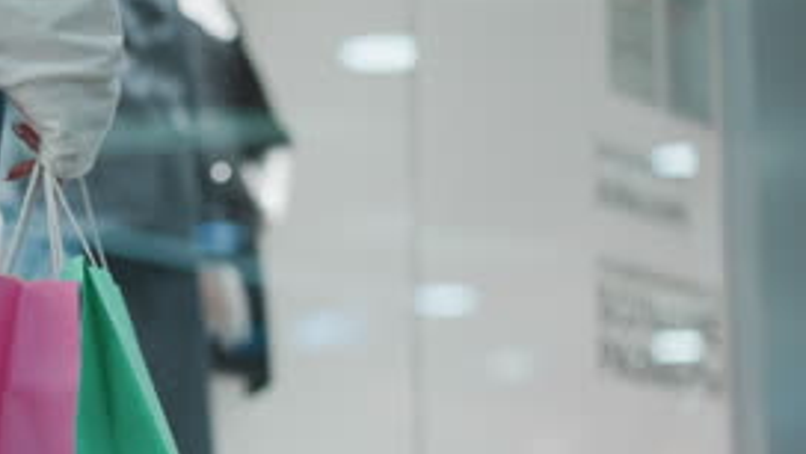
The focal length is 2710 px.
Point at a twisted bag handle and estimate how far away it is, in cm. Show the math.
Pixel: (54, 224)
Endpoints: (31, 173), (105, 268)
Span in pixels = √((105 - 31)² + (268 - 173)²) = 120 px
True span ≈ 11.4 cm
Depth = focal length · true span / span in pixels = 2710 · 11.4 / 120 = 257.4 cm
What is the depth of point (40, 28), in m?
2.418
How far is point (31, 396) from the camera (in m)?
2.447
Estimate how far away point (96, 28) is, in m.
2.443
